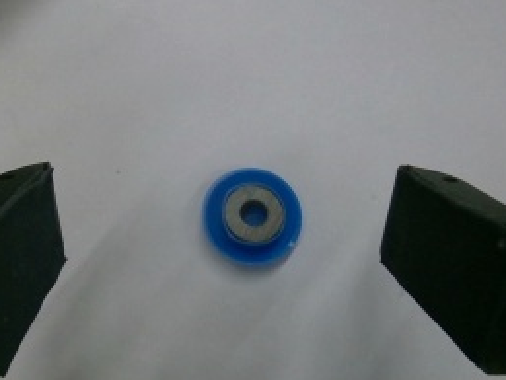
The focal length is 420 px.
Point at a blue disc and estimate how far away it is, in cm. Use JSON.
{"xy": [248, 252], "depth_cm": 12.2}
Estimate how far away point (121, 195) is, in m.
0.131
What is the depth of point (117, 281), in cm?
12.4
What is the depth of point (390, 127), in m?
0.141
